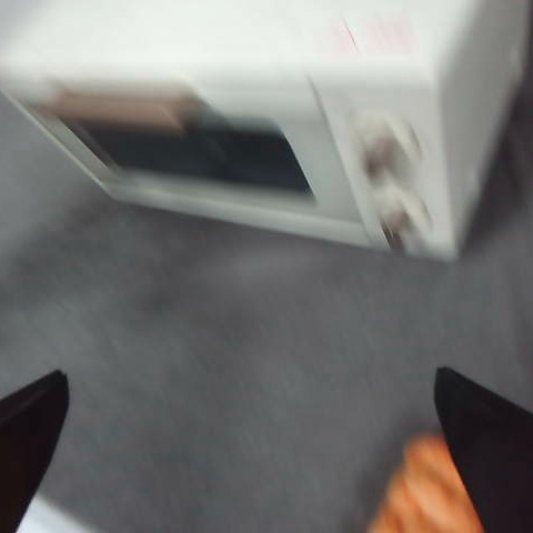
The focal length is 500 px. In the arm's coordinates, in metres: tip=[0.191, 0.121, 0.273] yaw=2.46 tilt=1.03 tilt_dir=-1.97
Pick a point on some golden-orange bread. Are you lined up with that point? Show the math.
Golden-orange bread: at (428, 500)
Where the gripper would land if lowered straight down: (411, 515)
Gap right in the picture ≈ 0.011 m
Gap up in the picture ≈ 0.007 m
Picture right, in the arm's axes = (cos(yaw), sin(yaw)) = (cos(2.46), sin(2.46)) = (-0.777, 0.630)
Picture up, in the arm's axes = (-sin(yaw), cos(yaw)) = (-0.630, -0.777)
Move = gap right × picture right + gap up × picture up = 0.011 × (-0.777, 0.630) + 0.007 × (-0.630, -0.777) = (-0.013, 0.001) m
Goal = tip + move = (0.191, 0.121) + (-0.013, 0.001) = (0.178, 0.122) m
Length of the move = √((-0.013)² + 0.001²) = 0.013 m
Lined up (within 0.02 m)? 0.013 < 0.02, so yes
